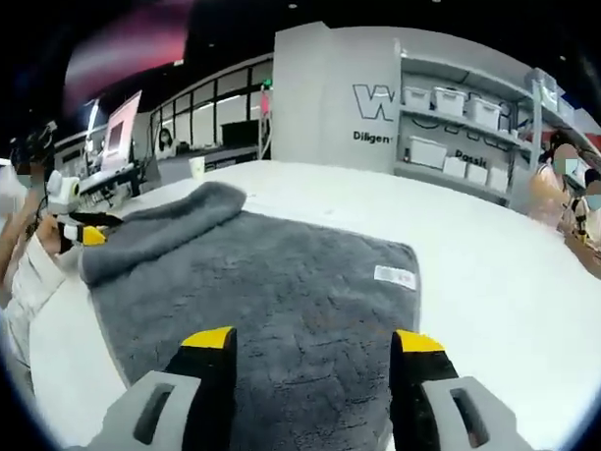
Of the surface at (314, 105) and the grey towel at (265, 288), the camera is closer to the grey towel at (265, 288).
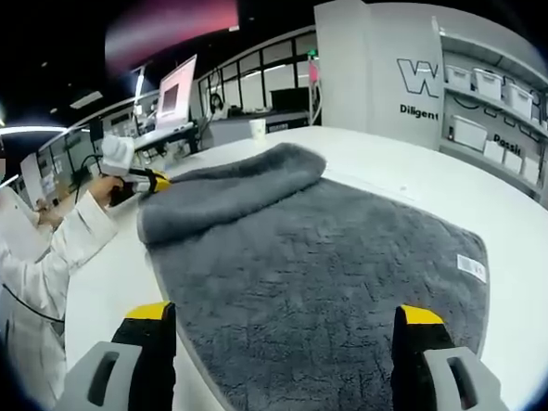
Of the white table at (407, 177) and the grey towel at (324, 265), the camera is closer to the grey towel.
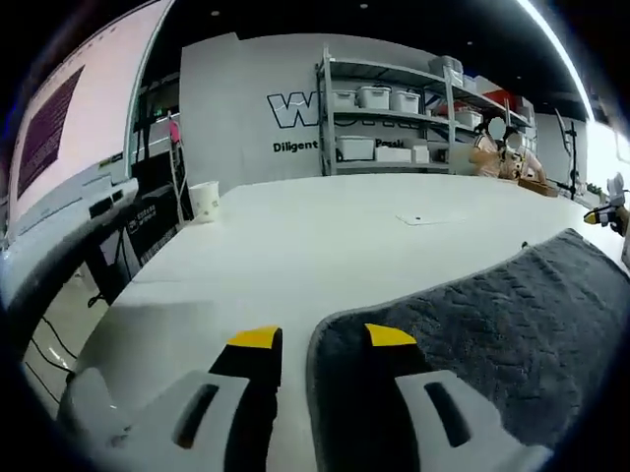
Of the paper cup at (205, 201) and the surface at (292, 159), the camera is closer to the paper cup at (205, 201).
